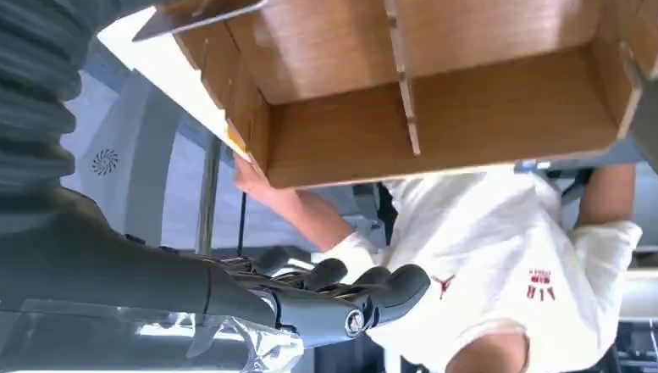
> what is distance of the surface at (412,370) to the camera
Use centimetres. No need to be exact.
I'd estimate 174 cm.
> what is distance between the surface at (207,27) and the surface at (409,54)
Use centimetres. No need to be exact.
It comes to 11 cm.
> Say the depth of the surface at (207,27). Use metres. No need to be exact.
0.19 m or so.
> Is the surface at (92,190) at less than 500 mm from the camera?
no
